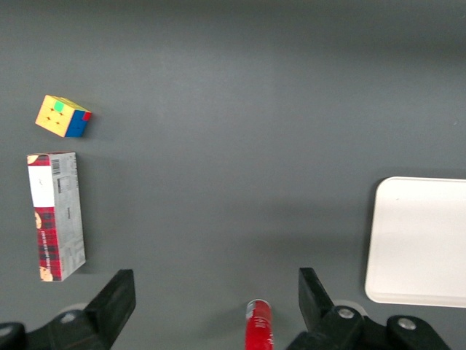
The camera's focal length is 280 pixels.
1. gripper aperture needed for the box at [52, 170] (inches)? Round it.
About 3 inches across.
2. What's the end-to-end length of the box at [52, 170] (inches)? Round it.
Estimated 9 inches.
